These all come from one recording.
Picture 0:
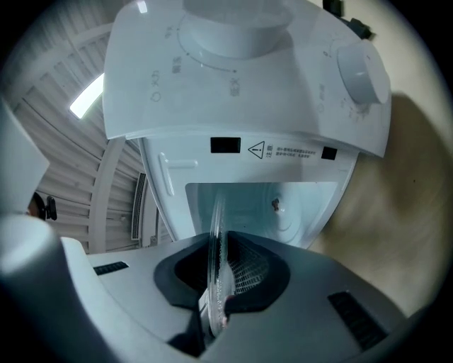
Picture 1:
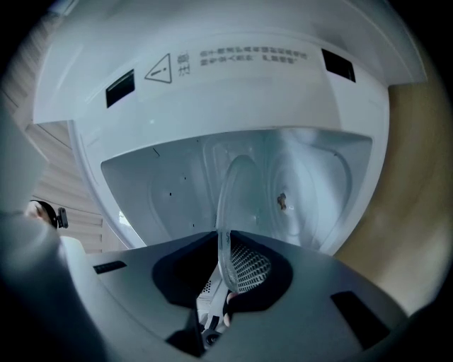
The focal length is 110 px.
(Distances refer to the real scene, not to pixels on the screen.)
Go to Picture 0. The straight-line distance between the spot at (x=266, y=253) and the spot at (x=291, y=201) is 186 millimetres.
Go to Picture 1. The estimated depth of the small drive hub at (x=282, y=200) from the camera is 204 millimetres.
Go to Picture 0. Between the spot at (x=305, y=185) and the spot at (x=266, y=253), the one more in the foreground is the spot at (x=266, y=253).
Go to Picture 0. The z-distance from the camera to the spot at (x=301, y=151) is 79 millimetres.
